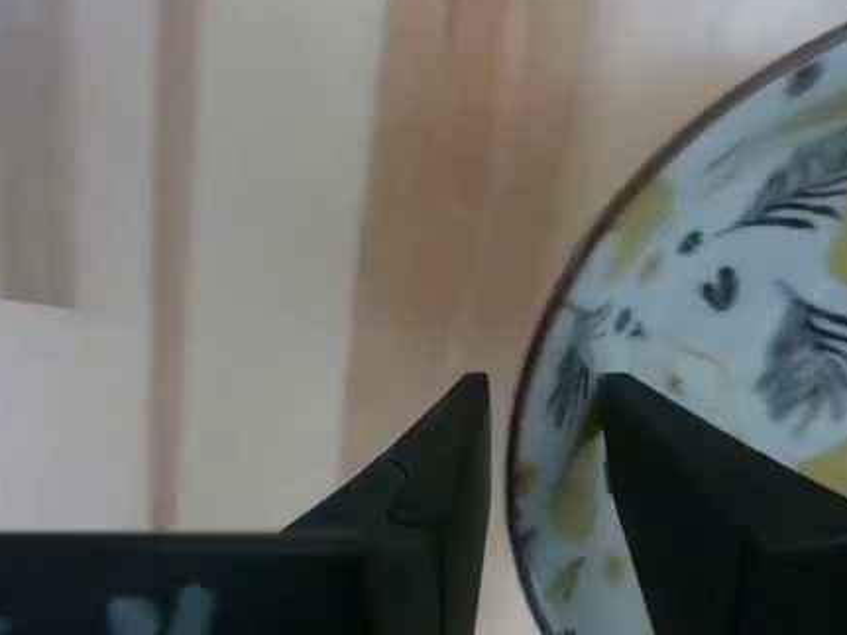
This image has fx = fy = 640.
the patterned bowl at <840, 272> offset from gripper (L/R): 6 cm to the right
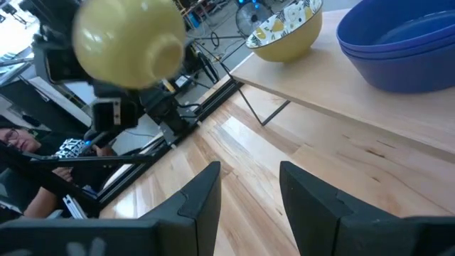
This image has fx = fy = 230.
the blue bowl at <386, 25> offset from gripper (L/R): 15 cm to the right
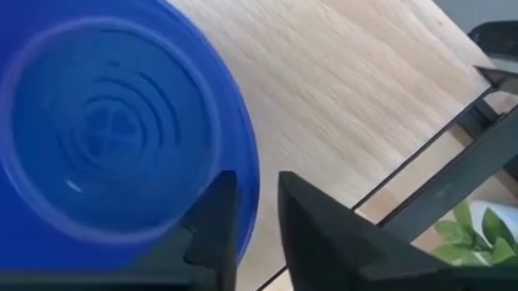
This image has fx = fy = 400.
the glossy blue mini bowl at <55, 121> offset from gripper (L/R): 7 cm to the left
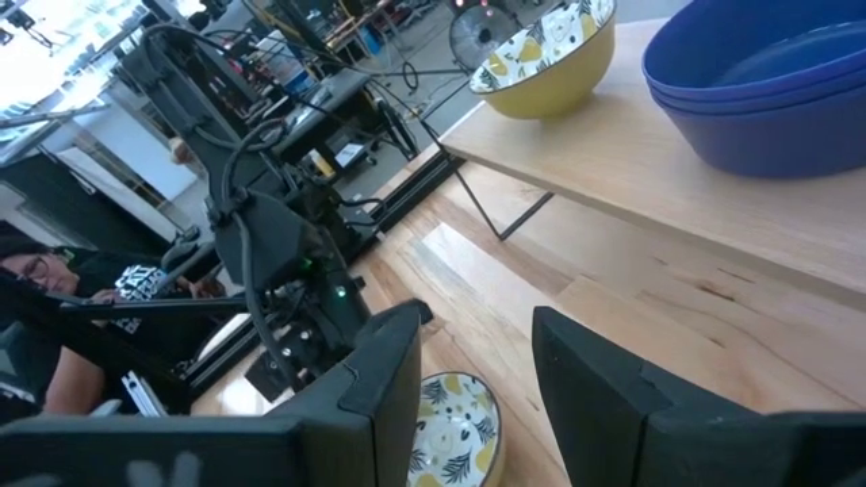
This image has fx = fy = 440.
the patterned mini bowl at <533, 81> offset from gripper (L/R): 6 cm to the right
